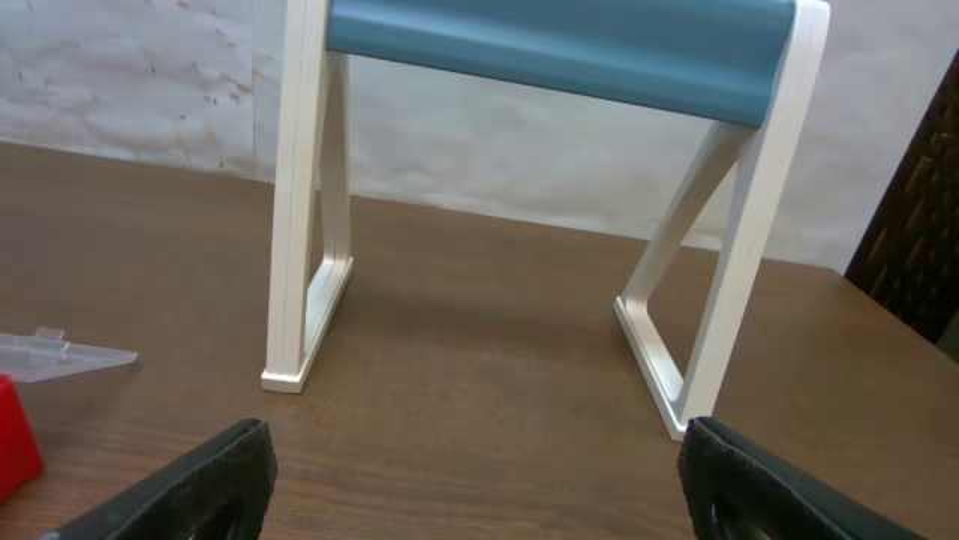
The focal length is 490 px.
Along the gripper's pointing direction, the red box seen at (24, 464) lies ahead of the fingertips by 0.089 m.
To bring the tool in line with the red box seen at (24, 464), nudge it left.
